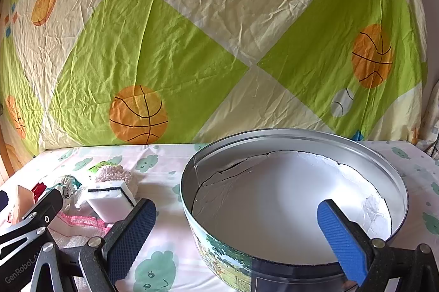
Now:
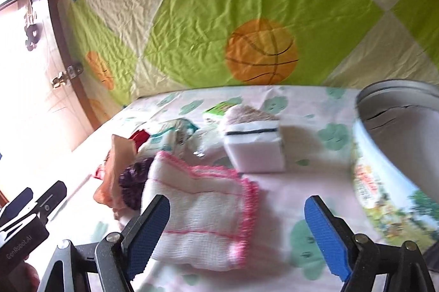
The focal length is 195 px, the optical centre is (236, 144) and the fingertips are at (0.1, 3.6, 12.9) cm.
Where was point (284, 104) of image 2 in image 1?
[154, 162]
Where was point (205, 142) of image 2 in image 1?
[81, 197]
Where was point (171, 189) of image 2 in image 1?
[53, 232]
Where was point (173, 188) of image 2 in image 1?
[55, 231]
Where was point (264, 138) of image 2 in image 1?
[110, 195]
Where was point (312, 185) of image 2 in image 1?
[157, 232]
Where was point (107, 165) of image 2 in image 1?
[14, 211]
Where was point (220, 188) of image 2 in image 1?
[85, 234]
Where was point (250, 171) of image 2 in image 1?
[112, 221]
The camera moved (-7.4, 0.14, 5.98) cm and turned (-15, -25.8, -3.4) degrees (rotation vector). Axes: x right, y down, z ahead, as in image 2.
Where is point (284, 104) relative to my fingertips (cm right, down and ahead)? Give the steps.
In image 1: (154, 162)
Lens distortion: too large to triangulate
Depth: about 34.0 cm
Right of the camera: about 8.7 cm
Down from the camera: about -7.2 cm
From the fingertips = (right, down, depth) - fingertips = (8.7, -7.2, 34.0) - (0.1, 3.6, 12.9) = (8.6, -10.8, 21.1) cm
Between the fingers? no
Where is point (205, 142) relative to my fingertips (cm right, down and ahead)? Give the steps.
In image 1: (81, 197)
Lens distortion: too large to triangulate
Depth: about 25.3 cm
Right of the camera = (x - centre x) * depth / focal length = (205 - 236) * 25.3 / 195 = -4.0 cm
Down from the camera = (y - centre y) * depth / focal length = (142 - 144) * 25.3 / 195 = -0.3 cm
From the fingertips = (right, down, depth) - fingertips = (-4.0, -0.3, 25.3) - (0.1, 3.6, 12.9) = (-4.1, -3.9, 12.4) cm
Between the fingers? no
